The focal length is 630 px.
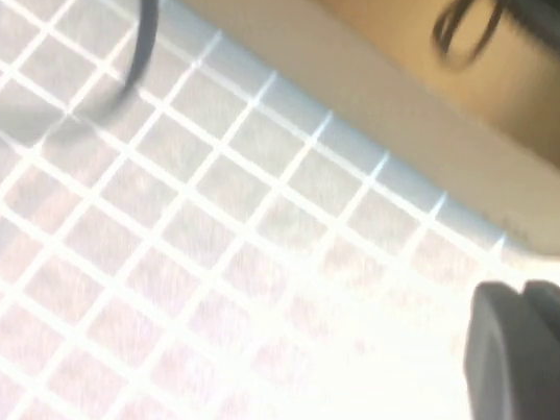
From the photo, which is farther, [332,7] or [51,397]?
[332,7]

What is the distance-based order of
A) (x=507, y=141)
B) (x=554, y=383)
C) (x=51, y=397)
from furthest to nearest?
(x=51, y=397), (x=507, y=141), (x=554, y=383)

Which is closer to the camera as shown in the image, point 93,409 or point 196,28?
point 93,409

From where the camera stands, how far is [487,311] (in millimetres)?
103

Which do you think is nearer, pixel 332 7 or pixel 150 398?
pixel 150 398

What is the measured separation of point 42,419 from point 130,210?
0.140 meters

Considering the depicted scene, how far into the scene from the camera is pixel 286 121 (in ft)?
1.419

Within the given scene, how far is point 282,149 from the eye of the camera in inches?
16.90

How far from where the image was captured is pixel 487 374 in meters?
0.085

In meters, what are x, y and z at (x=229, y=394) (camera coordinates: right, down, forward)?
(-0.032, 0.117, 0.398)

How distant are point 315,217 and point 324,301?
0.057 m

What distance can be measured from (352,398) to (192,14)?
0.925 feet

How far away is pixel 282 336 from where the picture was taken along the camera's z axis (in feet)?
1.335

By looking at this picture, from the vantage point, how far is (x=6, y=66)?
42.4 centimetres

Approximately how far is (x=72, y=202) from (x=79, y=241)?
26mm

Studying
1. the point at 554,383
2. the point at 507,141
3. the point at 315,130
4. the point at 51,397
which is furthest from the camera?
the point at 315,130

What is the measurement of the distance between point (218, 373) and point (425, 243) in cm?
16.2

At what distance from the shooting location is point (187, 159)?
0.422 m

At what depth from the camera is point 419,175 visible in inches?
17.01

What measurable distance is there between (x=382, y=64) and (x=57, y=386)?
0.897ft

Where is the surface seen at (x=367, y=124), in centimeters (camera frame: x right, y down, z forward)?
(5.7, -5.6, 41.0)

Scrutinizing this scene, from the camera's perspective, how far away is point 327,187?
42.7 centimetres

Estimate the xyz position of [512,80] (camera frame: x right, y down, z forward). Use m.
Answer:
(0.164, -0.091, 0.447)
